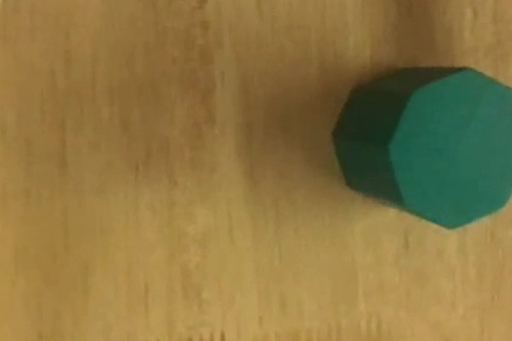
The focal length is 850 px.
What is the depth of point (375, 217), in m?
0.251
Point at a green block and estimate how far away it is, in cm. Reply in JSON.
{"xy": [433, 132], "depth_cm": 20.8}
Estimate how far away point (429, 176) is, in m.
0.211
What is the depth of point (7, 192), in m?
0.228
